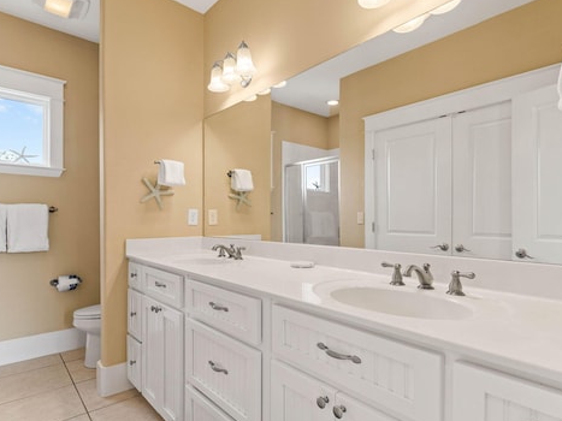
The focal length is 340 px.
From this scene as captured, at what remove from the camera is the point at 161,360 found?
162 centimetres

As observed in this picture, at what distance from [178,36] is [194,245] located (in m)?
1.46

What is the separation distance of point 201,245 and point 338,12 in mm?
1656

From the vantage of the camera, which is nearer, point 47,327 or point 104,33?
point 104,33

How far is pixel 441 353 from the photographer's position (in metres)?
0.63

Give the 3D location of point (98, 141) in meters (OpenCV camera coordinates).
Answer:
(-1.53, -0.57, 2.90)

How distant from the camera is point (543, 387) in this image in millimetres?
503

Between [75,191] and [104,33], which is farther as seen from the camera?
[75,191]

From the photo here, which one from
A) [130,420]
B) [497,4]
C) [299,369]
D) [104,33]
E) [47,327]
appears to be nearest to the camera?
[299,369]

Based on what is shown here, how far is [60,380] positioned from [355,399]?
2221mm

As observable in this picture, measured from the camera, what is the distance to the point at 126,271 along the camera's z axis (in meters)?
2.10

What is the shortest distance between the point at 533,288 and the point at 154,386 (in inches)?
66.6

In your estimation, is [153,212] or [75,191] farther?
[75,191]

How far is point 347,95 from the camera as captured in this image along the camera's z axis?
5.06ft

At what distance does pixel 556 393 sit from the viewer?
0.49 meters

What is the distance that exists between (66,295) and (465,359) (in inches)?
116

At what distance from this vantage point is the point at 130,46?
219cm

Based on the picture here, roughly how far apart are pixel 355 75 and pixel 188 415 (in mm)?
1637

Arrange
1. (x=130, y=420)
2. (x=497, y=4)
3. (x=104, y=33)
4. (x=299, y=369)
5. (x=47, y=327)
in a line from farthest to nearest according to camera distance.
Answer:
(x=47, y=327)
(x=104, y=33)
(x=130, y=420)
(x=497, y=4)
(x=299, y=369)

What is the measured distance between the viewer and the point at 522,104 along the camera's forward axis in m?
1.01

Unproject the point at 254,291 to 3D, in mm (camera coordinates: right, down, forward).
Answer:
(-83, 260, 1069)

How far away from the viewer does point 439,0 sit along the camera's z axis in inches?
47.4

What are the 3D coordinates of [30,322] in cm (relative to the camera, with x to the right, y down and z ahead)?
(-187, 85, 255)
